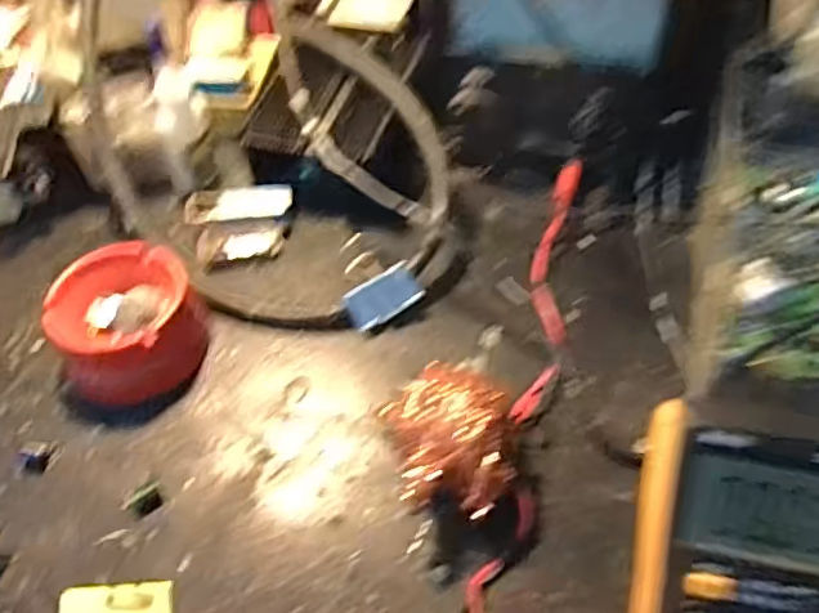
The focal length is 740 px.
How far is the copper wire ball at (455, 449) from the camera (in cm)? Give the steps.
Edge pixels: (469, 366), (470, 518)
Physical span ≈ 7.8 cm
Span in pixels = √((470 - 469)² + (518 - 366)²) = 152 px
Depth = focal length × physical span / span in pixels = 740 × 7.8 / 152 = 38.0 cm
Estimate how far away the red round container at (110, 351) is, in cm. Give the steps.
Edge pixels: (92, 251), (161, 396)
Physical span ≈ 9.6 cm
Span in pixels = √((161 - 92)² + (396 - 251)²) = 161 px
Depth = focal length × physical span / span in pixels = 740 × 9.6 / 161 = 44.1 cm
